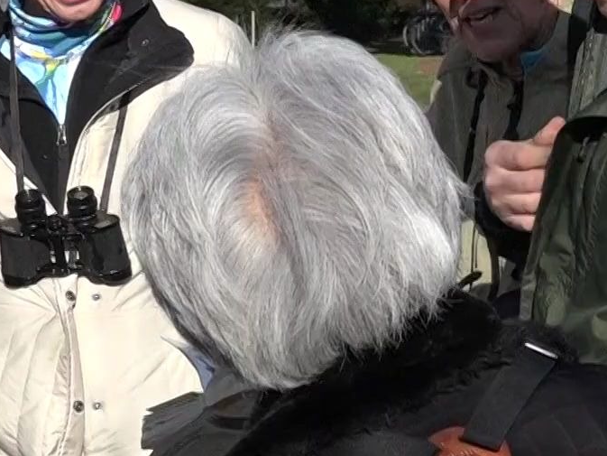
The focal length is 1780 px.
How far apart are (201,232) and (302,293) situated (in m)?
0.12

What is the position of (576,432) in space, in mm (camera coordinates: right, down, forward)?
(266, 199, 1746)

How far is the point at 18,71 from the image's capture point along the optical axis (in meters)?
3.56

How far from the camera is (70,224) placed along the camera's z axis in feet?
11.0

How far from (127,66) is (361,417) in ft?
6.18

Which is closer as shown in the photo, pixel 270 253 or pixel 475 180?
pixel 270 253

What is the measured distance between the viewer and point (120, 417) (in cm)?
335

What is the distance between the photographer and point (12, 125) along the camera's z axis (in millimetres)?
3471

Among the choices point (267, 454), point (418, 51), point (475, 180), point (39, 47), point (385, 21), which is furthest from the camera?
point (385, 21)

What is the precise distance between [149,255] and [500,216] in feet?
3.01

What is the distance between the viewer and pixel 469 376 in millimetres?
1769

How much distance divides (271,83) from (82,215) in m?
1.54

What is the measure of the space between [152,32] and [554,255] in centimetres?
145

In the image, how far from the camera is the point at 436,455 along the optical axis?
5.61 ft

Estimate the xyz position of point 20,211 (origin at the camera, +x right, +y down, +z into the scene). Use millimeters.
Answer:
(-539, -31, 3394)

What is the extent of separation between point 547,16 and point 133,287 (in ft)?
3.10

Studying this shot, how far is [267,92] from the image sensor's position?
1868mm

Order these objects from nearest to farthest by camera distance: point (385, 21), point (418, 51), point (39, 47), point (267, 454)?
1. point (267, 454)
2. point (39, 47)
3. point (418, 51)
4. point (385, 21)

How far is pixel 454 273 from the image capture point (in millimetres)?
1829

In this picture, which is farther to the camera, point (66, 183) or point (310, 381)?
point (66, 183)

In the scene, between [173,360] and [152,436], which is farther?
[173,360]

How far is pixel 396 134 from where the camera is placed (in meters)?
1.84

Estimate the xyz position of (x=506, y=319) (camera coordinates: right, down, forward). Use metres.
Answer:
(0.22, 0.10, 1.92)
